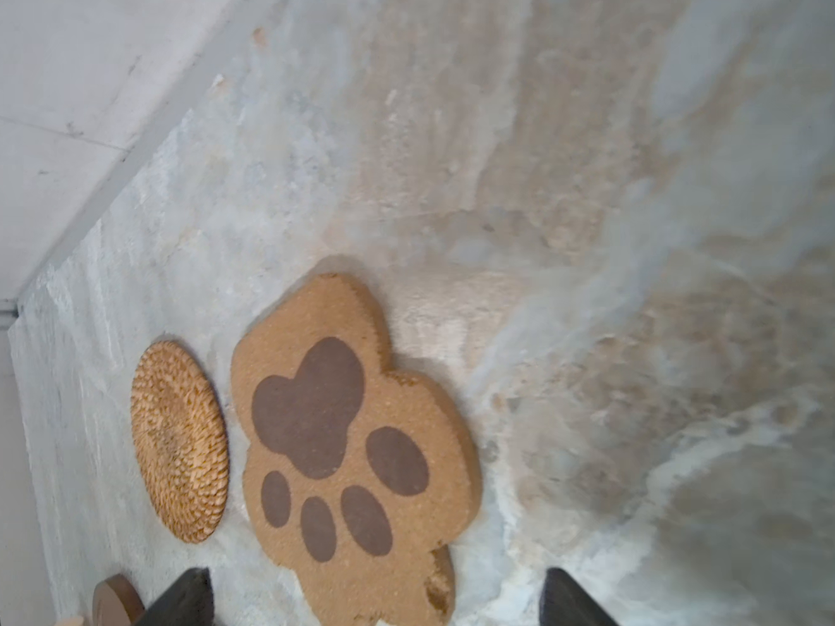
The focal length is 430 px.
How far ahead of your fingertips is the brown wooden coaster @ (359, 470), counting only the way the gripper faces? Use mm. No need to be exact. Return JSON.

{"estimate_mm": 53}

